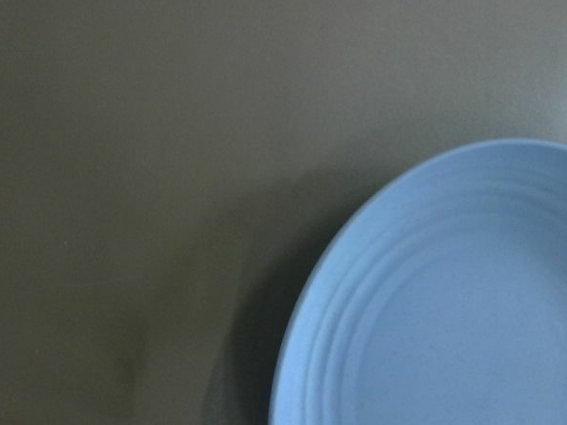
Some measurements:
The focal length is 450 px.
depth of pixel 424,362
The camera is 8.0 inches from pixel 424,362.
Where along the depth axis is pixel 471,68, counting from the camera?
It's 8.9 inches away.
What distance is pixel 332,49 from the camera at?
It's roughly 8.0 inches from the lens.
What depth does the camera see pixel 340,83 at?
Depth: 8.0 inches.
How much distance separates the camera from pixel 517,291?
The camera is 8.7 inches from pixel 517,291.
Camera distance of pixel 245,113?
Looks like 7.5 inches.
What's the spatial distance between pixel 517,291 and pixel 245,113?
About 6.1 inches.
